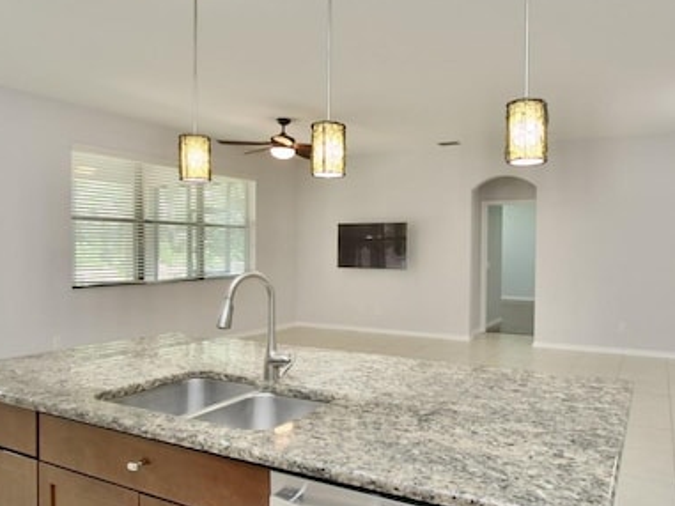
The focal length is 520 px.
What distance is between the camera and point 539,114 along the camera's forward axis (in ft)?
5.42

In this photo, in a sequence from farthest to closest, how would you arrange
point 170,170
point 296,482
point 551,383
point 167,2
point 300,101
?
point 170,170, point 300,101, point 167,2, point 551,383, point 296,482

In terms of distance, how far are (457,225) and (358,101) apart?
2.67 metres

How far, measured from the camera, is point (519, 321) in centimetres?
856

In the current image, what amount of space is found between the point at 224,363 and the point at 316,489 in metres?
1.08

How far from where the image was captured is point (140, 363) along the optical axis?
7.13 ft

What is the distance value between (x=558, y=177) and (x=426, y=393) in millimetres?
5358

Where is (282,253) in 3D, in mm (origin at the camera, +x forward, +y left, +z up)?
(8093, 761, -22)

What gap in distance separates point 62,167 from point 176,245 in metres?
1.49

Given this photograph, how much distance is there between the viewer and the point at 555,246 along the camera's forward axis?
245 inches

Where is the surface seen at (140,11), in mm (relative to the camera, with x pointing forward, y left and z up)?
(3290, 1094, 1393)

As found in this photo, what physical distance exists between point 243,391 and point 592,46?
3054 millimetres

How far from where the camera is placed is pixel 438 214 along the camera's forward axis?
707 cm

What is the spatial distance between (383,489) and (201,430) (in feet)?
1.76

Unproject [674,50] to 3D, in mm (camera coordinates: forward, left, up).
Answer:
(3194, -2273, 1378)

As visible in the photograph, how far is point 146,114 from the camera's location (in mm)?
5818

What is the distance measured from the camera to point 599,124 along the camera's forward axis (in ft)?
17.2

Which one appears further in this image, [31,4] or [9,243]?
[9,243]

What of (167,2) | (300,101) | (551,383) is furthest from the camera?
(300,101)

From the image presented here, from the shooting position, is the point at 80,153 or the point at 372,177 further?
the point at 372,177

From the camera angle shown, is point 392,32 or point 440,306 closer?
point 392,32

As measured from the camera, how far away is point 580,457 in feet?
3.54

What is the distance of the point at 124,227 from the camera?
6122mm
